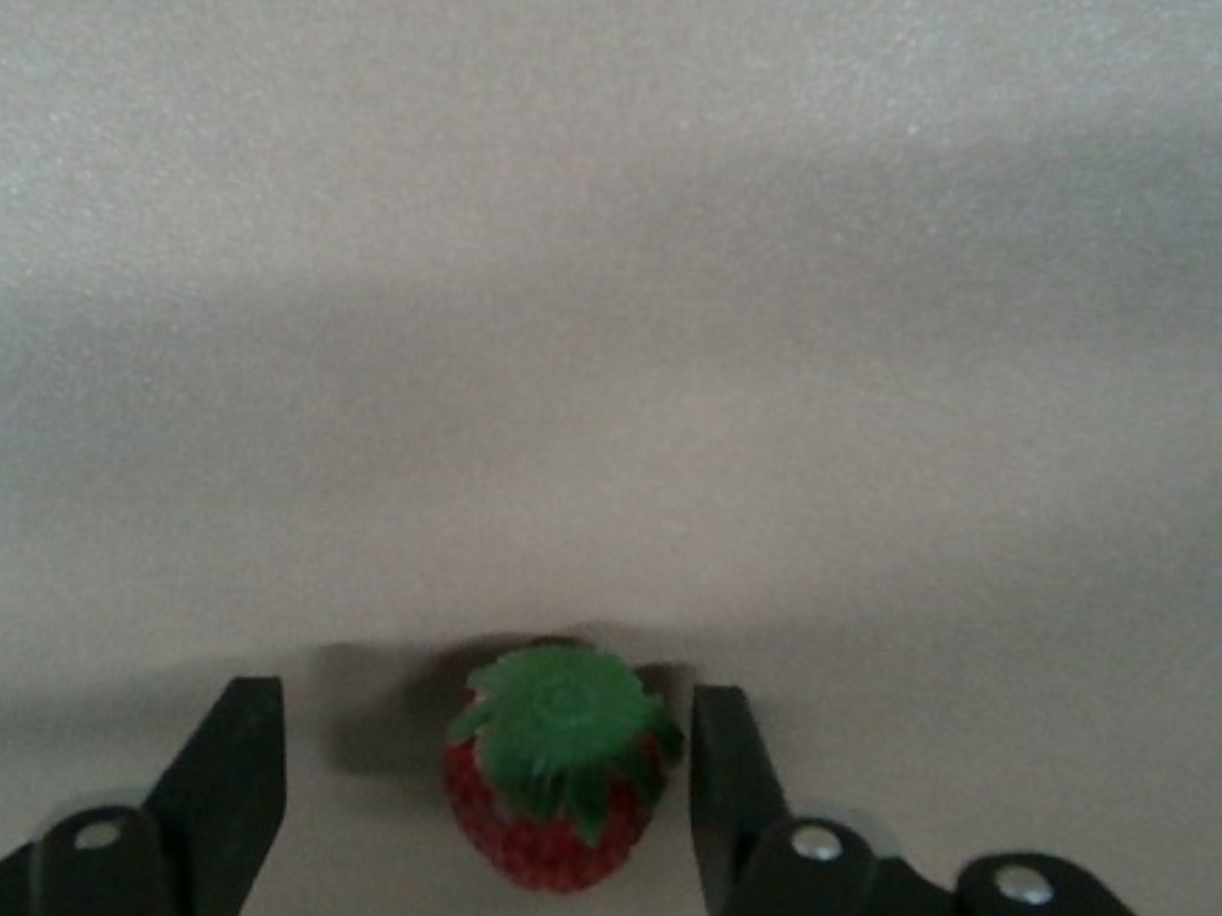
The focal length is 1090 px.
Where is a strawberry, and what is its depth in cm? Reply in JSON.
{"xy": [560, 746], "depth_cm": 14.0}
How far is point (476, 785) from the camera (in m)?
0.14
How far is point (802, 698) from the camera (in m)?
0.16
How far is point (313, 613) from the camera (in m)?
0.16
